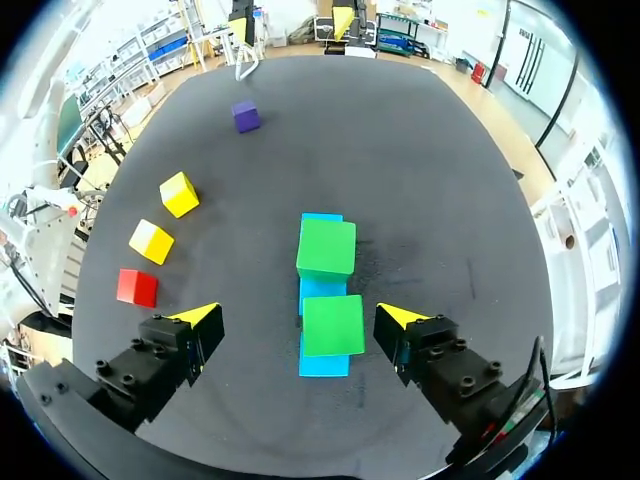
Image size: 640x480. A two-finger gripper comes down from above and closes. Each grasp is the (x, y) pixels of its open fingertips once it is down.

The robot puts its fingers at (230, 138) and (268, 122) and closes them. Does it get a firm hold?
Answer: No

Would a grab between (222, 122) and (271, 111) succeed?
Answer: Yes

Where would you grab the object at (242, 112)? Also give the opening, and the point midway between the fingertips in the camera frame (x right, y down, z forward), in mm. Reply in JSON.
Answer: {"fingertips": [[228, 126], [265, 114]], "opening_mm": 53, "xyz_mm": [-81, -153, 250]}

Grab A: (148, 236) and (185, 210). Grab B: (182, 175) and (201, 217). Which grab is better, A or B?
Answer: B

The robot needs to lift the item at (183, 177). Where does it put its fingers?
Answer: [[164, 211], [203, 186]]

